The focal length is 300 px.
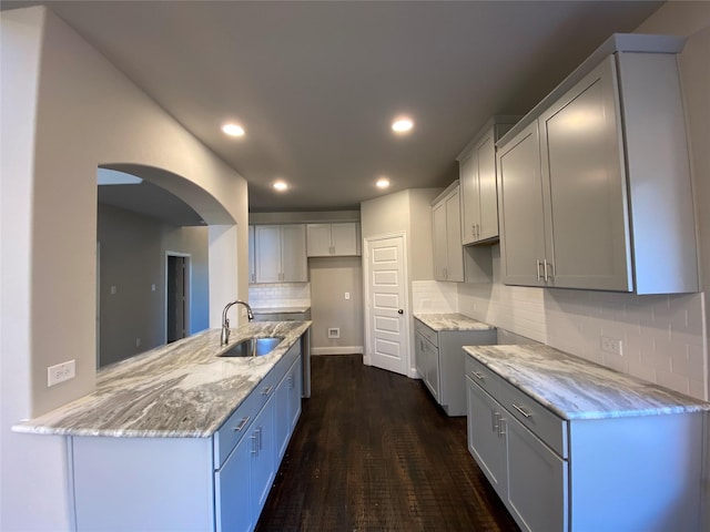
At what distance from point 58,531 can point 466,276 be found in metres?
3.17

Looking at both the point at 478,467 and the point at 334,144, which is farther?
the point at 334,144

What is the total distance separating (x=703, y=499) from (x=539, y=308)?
1270 millimetres

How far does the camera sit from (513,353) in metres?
2.09

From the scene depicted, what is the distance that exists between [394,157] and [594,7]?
186 cm

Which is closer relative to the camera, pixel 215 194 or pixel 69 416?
pixel 69 416

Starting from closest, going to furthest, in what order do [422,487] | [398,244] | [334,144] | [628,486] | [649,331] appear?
[628,486], [649,331], [422,487], [334,144], [398,244]

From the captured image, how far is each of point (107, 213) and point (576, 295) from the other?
6053mm

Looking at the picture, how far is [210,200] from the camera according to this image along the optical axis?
9.42 ft

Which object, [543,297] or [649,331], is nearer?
[649,331]

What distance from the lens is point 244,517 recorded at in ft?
4.81

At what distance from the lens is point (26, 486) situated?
124 centimetres

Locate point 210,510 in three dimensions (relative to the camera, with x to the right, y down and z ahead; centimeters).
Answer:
(-57, 97, 119)

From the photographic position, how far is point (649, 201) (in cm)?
126

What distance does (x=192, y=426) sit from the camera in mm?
1178

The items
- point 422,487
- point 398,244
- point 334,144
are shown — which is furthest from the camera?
point 398,244

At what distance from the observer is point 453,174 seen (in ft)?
12.2

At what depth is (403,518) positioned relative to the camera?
1.82 m

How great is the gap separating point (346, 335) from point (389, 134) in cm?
391

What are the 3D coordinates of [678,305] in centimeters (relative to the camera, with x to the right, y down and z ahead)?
(144, 17, 134)

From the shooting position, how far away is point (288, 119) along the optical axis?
2.27 metres

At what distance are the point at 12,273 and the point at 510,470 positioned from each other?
2537mm

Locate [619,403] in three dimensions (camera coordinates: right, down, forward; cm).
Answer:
(110, 57, 125)
